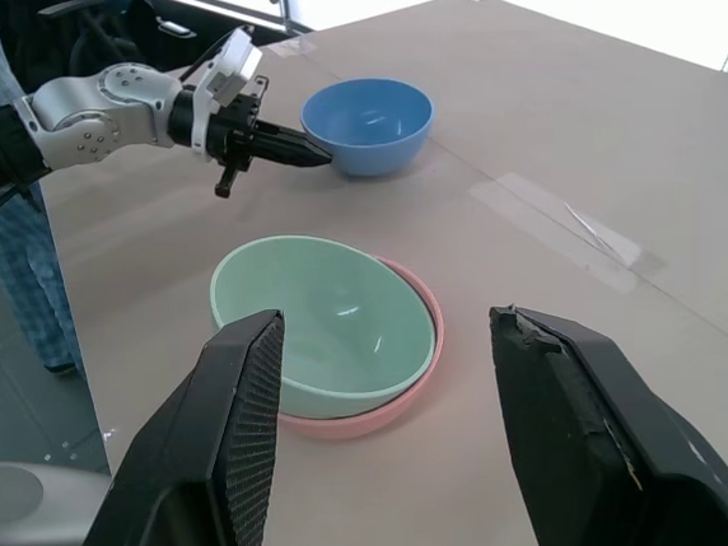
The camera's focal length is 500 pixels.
Quick one: the pink bowl located at [390, 410] or the point at [397, 98], which is farther out from the camera?
=> The point at [397, 98].
Which is nearer in depth, the point at [530, 317] or the point at [620, 299]?
=> The point at [530, 317].
I want the one farther from the camera, the point at [312, 396] or the point at [463, 276].
=> The point at [463, 276].
